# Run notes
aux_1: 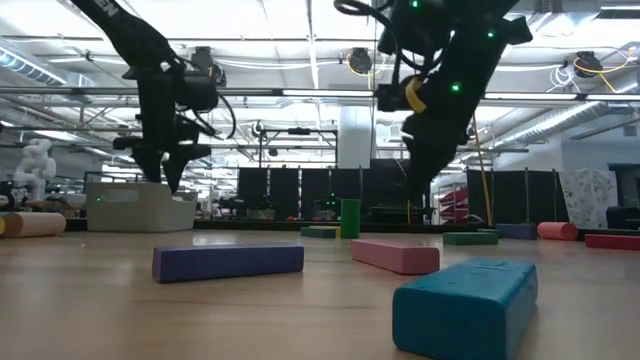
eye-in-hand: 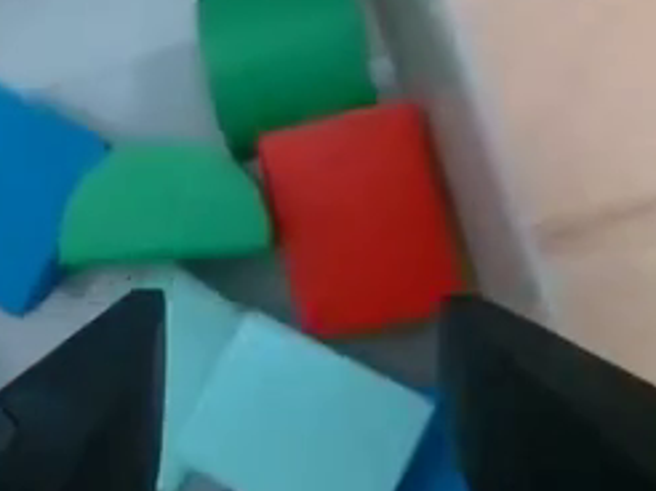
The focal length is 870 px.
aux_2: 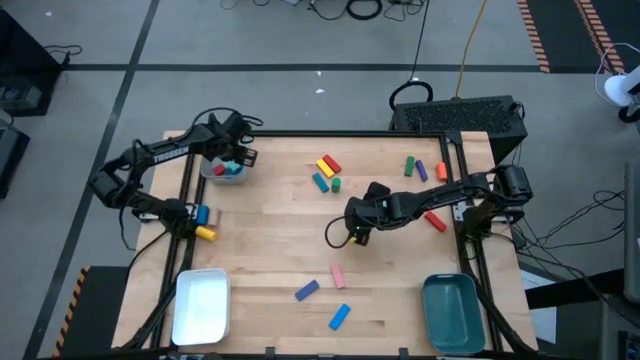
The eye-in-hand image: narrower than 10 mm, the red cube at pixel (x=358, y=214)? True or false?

False.

